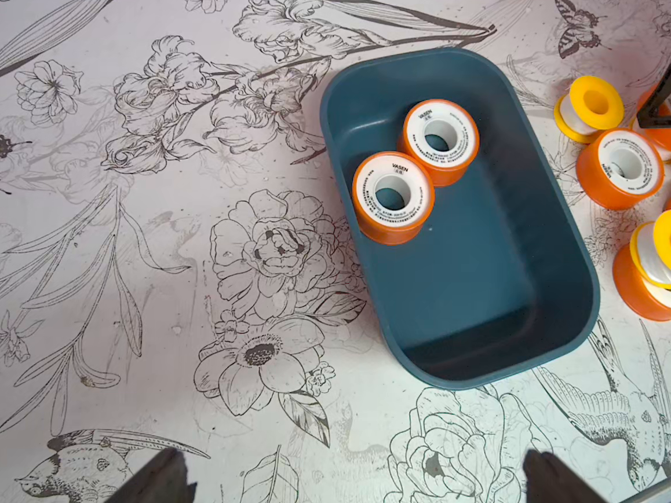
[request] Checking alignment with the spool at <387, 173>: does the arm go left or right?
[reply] right
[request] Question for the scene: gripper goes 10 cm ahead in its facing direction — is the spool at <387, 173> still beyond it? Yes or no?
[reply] yes
